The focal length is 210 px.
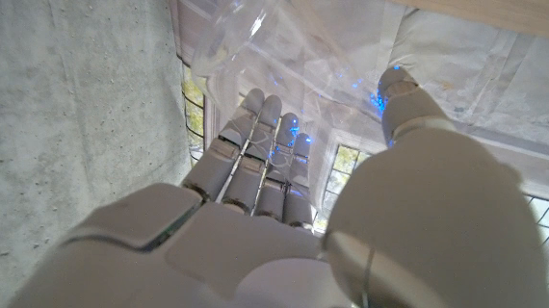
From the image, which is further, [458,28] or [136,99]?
[136,99]

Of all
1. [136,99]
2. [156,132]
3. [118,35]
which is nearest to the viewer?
[118,35]

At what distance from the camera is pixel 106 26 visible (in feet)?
1.493

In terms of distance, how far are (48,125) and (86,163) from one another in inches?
3.75

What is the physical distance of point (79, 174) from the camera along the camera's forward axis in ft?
1.457

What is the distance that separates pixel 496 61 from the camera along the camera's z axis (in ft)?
1.412

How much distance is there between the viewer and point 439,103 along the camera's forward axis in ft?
1.547

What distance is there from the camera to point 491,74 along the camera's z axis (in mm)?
438

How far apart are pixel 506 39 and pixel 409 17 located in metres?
0.198

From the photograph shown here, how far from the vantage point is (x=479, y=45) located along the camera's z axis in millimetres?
428

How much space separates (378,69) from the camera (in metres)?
0.473

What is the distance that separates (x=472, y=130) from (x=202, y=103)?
0.663 metres

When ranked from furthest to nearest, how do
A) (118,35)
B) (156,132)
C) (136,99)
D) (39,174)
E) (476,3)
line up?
1. (156,132)
2. (136,99)
3. (118,35)
4. (39,174)
5. (476,3)

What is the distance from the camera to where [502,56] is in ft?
1.398

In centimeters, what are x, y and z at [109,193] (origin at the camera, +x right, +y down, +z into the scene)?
(-38.2, 8.8, 52.2)

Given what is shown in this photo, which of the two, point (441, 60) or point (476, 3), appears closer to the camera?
point (476, 3)

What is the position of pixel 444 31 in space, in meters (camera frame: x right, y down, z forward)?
(0.353, -0.234, 0.432)

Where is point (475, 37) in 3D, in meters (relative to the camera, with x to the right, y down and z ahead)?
(0.414, -0.222, 0.425)

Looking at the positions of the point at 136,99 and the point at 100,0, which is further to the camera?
the point at 136,99

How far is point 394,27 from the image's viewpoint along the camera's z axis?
0.446m

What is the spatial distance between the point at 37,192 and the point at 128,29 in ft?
1.126

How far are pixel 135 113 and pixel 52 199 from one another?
0.764 feet

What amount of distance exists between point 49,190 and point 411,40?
74.1 cm
